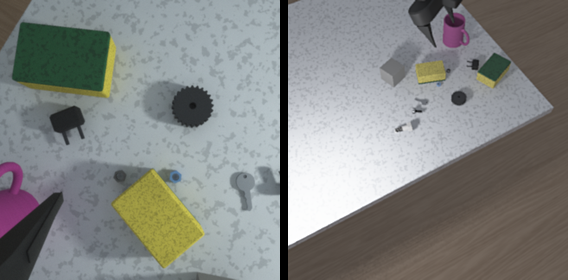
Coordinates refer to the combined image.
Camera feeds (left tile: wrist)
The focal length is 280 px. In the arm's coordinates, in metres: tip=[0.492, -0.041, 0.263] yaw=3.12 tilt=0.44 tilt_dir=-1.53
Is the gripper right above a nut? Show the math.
Nut: at (178, 179)
Where the gripper would land: (171, 168)
Gap right in the image: about 0.007 m
Gap up in the image: about -0.013 m
Image right, in the arm's axes = (cos(yaw), sin(yaw)) = (cos(3.12), sin(3.12)) = (-1.000, 0.022)
Image up, in the arm's axes = (-sin(yaw), cos(yaw)) = (-0.022, -1.000)
Move = gap right * image right + gap up * image up = 0.007 * (-1.000, 0.022) + (-0.013) * (-0.022, -1.000) = (-0.007, 0.013) m
Target = tip + move = (0.492, -0.041) + (-0.007, 0.013) = (0.485, -0.028) m
Distance to move = sqrt((-0.007)^2 + 0.013^2) = 0.015 m
Lined up (within 0.02 m)? 0.015 < 0.02, so yes
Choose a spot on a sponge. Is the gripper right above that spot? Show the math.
Sponge: at (158, 218)
Where the gripper would land: (171, 168)
Gap right in the image: about -0.015 m
Gap up in the image: about -0.050 m
Image right, in the arm's axes = (cos(yaw), sin(yaw)) = (cos(3.12), sin(3.12)) = (-1.000, 0.022)
Image up, in the arm's axes = (-sin(yaw), cos(yaw)) = (-0.022, -1.000)
Move = gap right * image right + gap up * image up = -0.015 * (-1.000, 0.022) + (-0.050) * (-0.022, -1.000) = (0.016, 0.050) m
Target = tip + move = (0.492, -0.041) + (0.016, 0.050) = (0.508, 0.009) m
Distance to move = sqrt(0.016^2 + 0.050^2) = 0.052 m
Lined up (within 0.02 m)? 0.052 >= 0.02, so no
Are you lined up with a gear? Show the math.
Gear: at (195, 100)
Where the gripper would land: (171, 168)
Gap right in the image: about 0.025 m
Gap up in the image: about 0.077 m
Image right, in the arm's axes = (cos(yaw), sin(yaw)) = (cos(3.12), sin(3.12)) = (-1.000, 0.022)
Image up, in the arm's axes = (-sin(yaw), cos(yaw)) = (-0.022, -1.000)
Move = gap right * image right + gap up * image up = 0.025 * (-1.000, 0.022) + 0.077 * (-0.022, -1.000) = (-0.027, -0.076) m
Target = tip + move = (0.492, -0.041) + (-0.027, -0.076) = (0.465, -0.117) m
Distance to move = sqrt((-0.027)^2 + (-0.076)^2) = 0.081 m
Lined up (within 0.02 m)? 0.081 >= 0.02, so no
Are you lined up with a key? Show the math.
Key: at (246, 187)
Where the gripper would land: (171, 168)
Gap right in the image: about 0.084 m
Gap up in the image: about -0.021 m
Image right, in the arm's axes = (cos(yaw), sin(yaw)) = (cos(3.12), sin(3.12)) = (-1.000, 0.022)
Image up, in the arm's axes = (-sin(yaw), cos(yaw)) = (-0.022, -1.000)
Move = gap right * image right + gap up * image up = 0.084 * (-1.000, 0.022) + (-0.021) * (-0.022, -1.000) = (-0.084, 0.023) m
Target = tip + move = (0.492, -0.041) + (-0.084, 0.023) = (0.408, -0.018) m
Distance to move = sqrt((-0.084)^2 + 0.023^2) = 0.087 m
Lined up (within 0.02 m)? 0.087 >= 0.02, so no
